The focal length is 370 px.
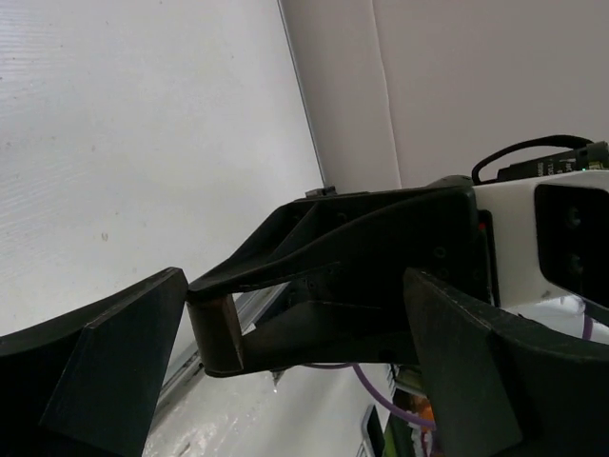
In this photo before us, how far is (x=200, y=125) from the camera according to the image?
1.537 ft

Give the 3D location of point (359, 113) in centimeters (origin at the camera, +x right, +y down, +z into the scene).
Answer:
(10.3, -23.8, 73.7)

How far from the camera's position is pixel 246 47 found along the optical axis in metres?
0.559

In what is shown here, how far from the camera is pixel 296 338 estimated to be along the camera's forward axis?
6.48 inches

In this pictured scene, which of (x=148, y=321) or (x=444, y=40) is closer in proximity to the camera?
(x=148, y=321)

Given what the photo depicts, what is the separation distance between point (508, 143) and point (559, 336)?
672mm

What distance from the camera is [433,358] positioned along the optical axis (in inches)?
4.58

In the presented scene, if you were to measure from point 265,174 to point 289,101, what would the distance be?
6.57 inches

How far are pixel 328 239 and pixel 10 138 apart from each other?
0.288 meters

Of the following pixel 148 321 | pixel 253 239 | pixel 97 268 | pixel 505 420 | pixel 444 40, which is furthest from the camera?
pixel 444 40

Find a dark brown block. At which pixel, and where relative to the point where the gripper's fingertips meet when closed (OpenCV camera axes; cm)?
(216,333), offset (-3.1, 2.4, 0.0)

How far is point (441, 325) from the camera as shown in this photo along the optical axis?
0.358ft

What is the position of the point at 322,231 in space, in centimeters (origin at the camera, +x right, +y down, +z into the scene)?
(0.7, -0.1, 18.5)

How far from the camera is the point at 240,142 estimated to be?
21.07 inches

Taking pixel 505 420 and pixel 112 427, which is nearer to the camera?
pixel 505 420

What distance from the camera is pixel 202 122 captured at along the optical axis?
0.470 meters

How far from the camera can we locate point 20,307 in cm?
28.9

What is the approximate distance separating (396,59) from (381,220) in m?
0.613
